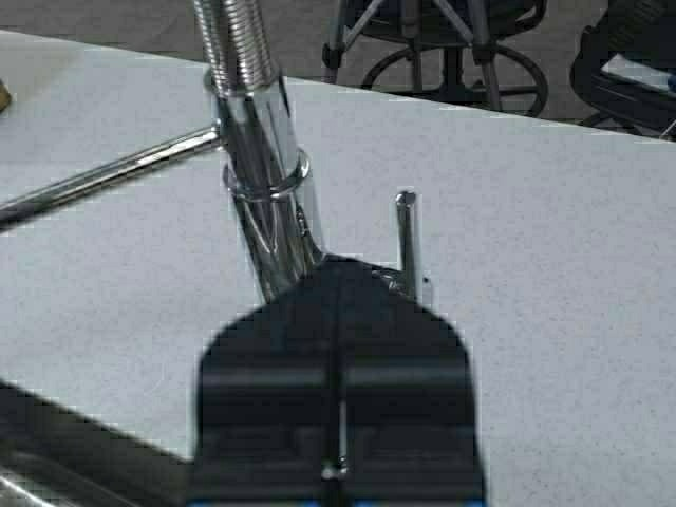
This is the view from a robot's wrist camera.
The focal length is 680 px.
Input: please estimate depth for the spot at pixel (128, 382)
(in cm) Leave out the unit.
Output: 52.9
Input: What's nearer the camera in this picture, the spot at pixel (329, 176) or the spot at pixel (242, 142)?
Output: spot at pixel (242, 142)
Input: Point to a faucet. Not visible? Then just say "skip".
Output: (254, 157)
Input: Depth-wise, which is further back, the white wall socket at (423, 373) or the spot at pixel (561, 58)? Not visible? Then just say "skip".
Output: skip
